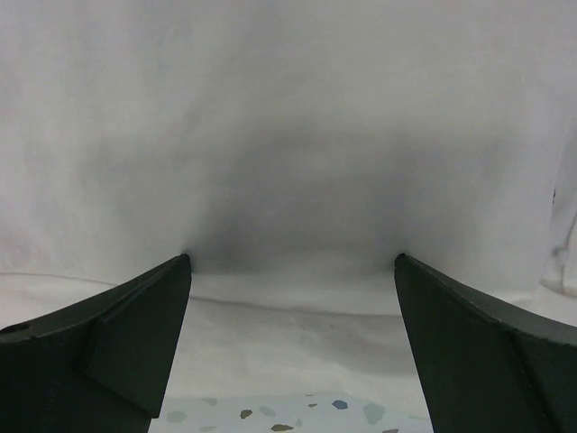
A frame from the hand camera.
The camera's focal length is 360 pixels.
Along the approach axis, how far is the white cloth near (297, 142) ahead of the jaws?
Roughly 21 mm
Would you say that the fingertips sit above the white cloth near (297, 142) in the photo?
No
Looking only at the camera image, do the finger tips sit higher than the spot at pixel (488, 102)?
No
